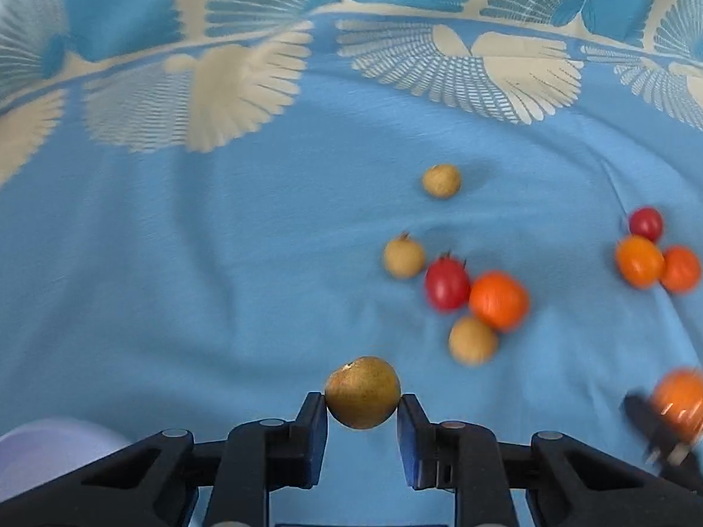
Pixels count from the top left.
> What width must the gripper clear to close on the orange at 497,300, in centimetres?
3.6 cm
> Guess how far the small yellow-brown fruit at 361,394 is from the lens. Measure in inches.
5.0 in
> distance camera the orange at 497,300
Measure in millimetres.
250 mm
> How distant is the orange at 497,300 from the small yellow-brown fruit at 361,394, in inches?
5.8 in
